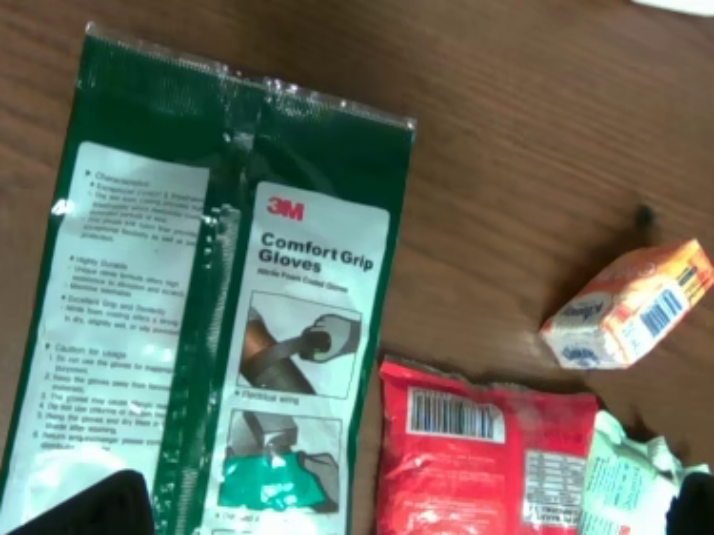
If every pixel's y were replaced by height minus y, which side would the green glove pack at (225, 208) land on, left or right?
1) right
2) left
2
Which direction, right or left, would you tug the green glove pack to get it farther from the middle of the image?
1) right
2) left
2
